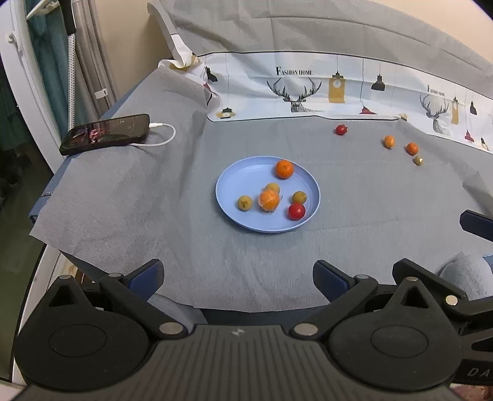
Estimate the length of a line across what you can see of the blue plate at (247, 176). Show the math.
True size ≈ 19.7 cm
Edge pixels: (215, 194), (319, 194)
Apparent size = 319 - 215 = 104 px
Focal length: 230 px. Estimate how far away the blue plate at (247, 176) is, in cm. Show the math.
Depth = focal length * true size / apparent size = 230 * 19.7 / 104 = 43.6 cm
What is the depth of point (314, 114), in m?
0.648
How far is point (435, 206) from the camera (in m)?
0.402
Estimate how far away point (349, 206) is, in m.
0.422
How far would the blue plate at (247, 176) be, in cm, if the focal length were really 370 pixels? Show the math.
Depth = focal length * true size / apparent size = 370 * 19.7 / 104 = 70.1 cm
